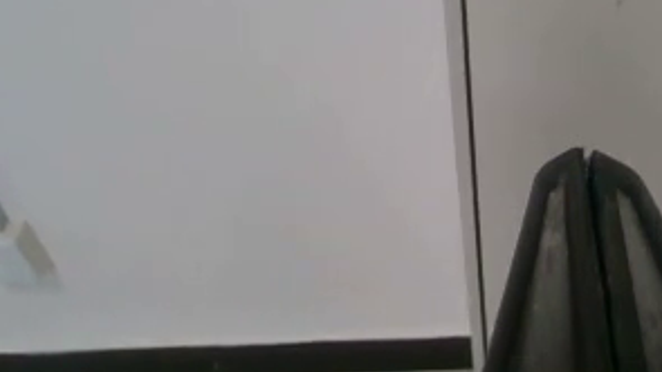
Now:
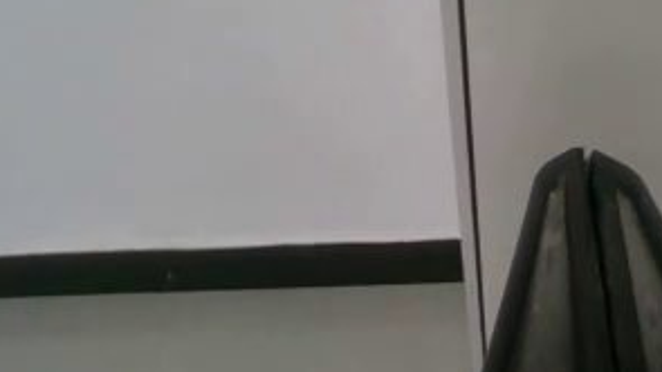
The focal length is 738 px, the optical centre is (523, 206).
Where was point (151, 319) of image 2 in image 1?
out of view
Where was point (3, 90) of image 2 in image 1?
[83, 227]
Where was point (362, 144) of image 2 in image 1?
[386, 265]
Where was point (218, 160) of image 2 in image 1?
[263, 277]
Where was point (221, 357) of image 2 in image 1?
out of view
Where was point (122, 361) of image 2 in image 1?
out of view
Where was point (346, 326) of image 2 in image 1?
out of view
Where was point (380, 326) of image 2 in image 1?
out of view
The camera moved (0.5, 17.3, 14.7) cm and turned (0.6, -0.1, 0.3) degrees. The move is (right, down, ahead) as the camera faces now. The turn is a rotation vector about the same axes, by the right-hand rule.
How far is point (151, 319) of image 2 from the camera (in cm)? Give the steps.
Same point in image 1: out of view, so can't triangulate
Estimated depth ≈ 100.8 cm
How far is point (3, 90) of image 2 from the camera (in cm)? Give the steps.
Same point in image 1: (83, 227)
Lens distortion: small
Corrected for the turn = (83, 227) rotated by (-0.6, 0.1, -0.3) degrees = (85, 237)
Parallax in y = 237 - 90 = 147 px
Pixels from centre = 237 - 206 = 31 px
Depth = (focal length · move down - pixels from centre · move ahead) / parallax = (738 · 17.3 - 31 · 14.7) / 147 = (12767.4 - 455.7) / 147 = 12311.7 / 147 = 83.8 cm
